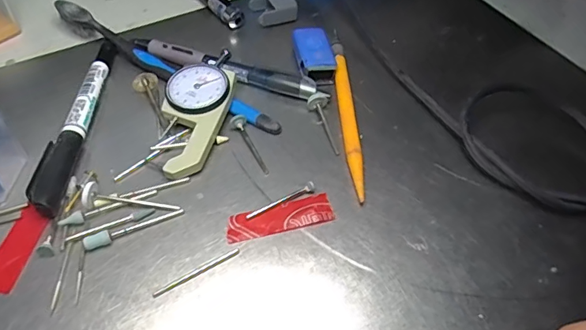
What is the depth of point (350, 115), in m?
0.28
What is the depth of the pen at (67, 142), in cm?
26.8
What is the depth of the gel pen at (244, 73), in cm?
29.9
